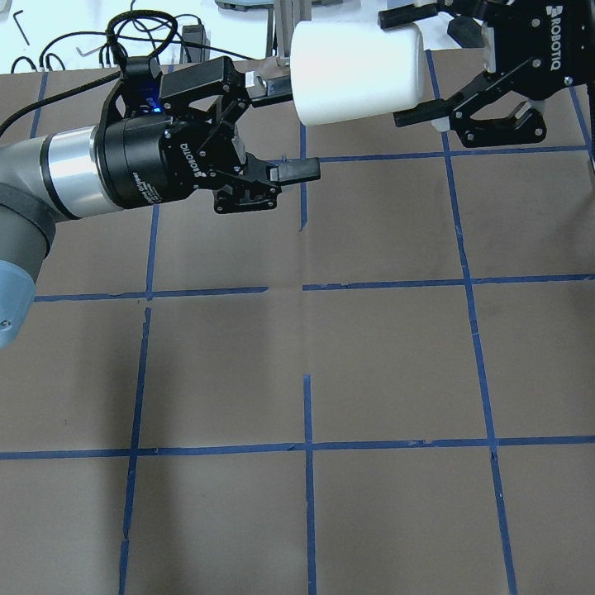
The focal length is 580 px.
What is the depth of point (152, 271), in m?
0.910
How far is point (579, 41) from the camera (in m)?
0.368
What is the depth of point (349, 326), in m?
0.855
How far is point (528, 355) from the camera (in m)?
0.822
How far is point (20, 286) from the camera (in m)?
0.441
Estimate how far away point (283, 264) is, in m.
0.902
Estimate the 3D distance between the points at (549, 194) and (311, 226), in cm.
38.9
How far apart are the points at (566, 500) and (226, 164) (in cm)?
60.8
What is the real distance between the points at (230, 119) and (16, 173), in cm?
18.6
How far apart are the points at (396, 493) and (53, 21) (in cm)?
120.9
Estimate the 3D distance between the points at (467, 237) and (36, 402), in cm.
69.1
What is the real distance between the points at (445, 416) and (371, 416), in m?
0.101
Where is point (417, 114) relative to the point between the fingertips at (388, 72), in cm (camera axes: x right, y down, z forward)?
2.1, 2.8, 0.4
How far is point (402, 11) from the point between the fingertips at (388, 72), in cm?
4.0
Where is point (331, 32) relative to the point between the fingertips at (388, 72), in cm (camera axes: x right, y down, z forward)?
-4.1, -2.4, -0.8
